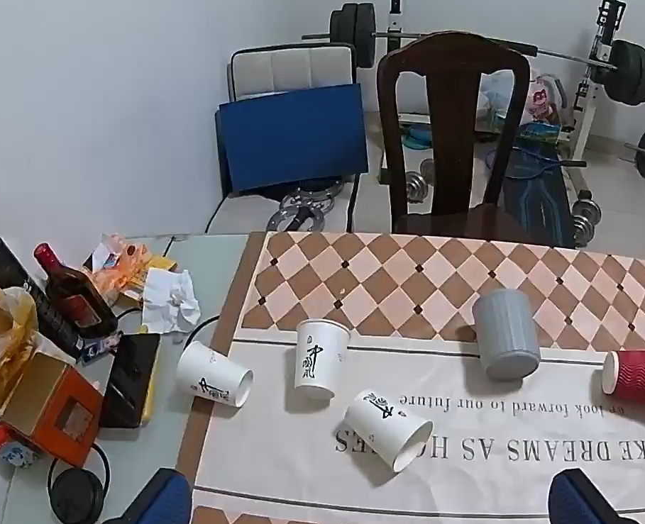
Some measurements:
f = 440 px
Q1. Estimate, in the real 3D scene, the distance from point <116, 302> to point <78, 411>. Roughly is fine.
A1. About 9 inches apart.

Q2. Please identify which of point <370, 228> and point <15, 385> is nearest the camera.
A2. Point <15, 385> is the nearer one.

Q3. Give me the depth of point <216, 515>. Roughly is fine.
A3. Roughly 17 inches.

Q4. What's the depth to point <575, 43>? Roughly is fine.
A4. 70 inches, roughly.

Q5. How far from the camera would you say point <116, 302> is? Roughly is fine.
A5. Somewhere near 28 inches.

